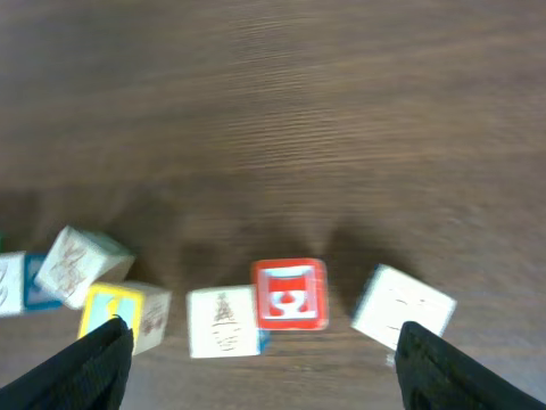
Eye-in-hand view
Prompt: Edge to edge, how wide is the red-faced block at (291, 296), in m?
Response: about 0.03 meters

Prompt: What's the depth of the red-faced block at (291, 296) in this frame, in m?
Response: about 0.16 meters

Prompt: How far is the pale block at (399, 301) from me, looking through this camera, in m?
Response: about 0.15 meters

